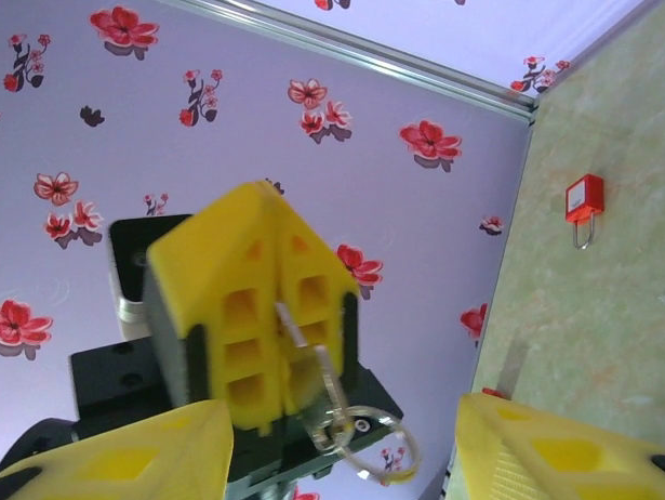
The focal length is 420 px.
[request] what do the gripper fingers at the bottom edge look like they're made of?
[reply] they look like they're made of yellow plastic.
[request] Identify whichever of the spot at pixel (319, 333) and the spot at pixel (349, 67) lies farther from the camera. Format: JSON
[reply] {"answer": "spot at pixel (349, 67)"}
[request] Which would the camera see as farther away: the spot at pixel (105, 120) or the spot at (584, 197)? Format: JSON
[reply] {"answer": "spot at pixel (105, 120)"}
[request] Could you tell me how far apart the spot at pixel (132, 313) and the spot at (584, 197) really are, in inches? Format: JSON
[reply] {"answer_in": 18.8}
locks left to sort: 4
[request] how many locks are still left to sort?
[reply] 4 locks
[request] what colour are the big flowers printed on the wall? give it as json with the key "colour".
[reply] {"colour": "red"}
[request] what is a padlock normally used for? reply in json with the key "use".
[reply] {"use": "locking things shut"}
